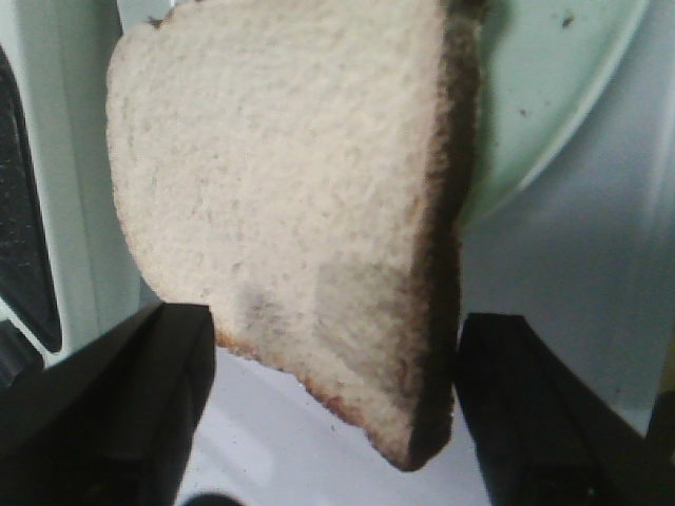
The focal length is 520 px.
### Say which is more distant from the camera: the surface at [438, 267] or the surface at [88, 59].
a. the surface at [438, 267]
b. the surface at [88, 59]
b

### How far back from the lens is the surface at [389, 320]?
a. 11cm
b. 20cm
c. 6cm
a

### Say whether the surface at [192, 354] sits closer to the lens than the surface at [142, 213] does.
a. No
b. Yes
b

